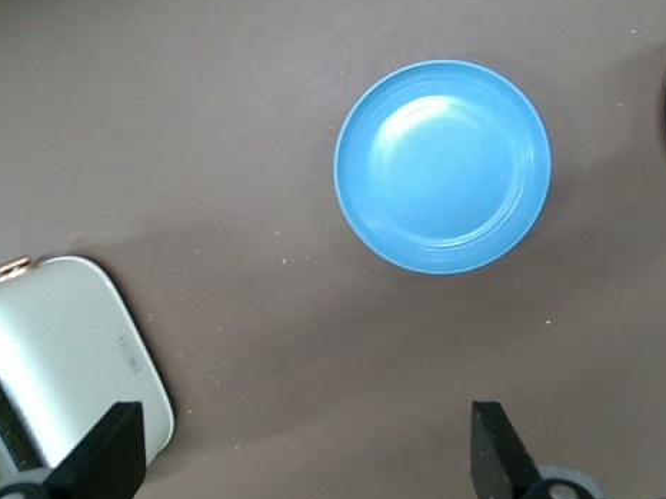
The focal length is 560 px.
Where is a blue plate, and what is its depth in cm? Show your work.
Position in the image: (443, 147)
Endpoints: (366, 243), (520, 90)
Apparent span = √((520 − 366)² + (243 − 90)²) = 217 px
True span ≈ 20.1 cm
Distance = focal length × true span ÷ apparent span = 560 × 20.1 ÷ 217 = 51.9 cm
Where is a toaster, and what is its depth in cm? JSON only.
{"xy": [36, 351], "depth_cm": 43.7}
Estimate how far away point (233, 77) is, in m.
0.543
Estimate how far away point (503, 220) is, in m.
0.529
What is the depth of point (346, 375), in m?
0.575
